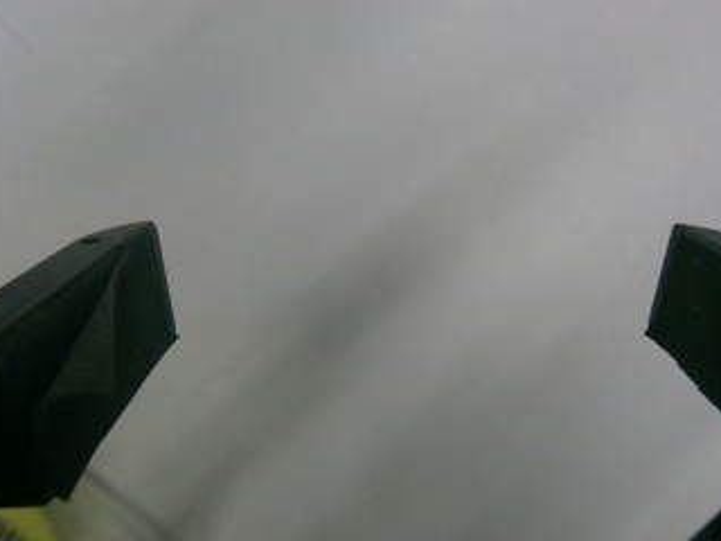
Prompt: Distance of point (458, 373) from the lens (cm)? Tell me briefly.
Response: From the lens, point (458, 373) is about 16.5 centimeters away.

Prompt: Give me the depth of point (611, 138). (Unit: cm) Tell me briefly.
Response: Point (611, 138) is at a depth of 16.0 centimeters.

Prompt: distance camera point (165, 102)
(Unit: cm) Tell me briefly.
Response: Point (165, 102) appears at a camera distance of 15.1 centimeters.

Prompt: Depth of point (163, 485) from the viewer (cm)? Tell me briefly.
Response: The picture puts point (163, 485) at a depth of 16.4 centimeters.

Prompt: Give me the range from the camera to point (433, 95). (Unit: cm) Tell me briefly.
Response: Along the camera's viewing axis, point (433, 95) is 15.5 centimeters out.

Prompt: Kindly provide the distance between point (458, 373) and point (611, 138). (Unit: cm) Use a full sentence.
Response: In the real scene, point (458, 373) and point (611, 138) are separated by 9.5 centimeters, point to point.

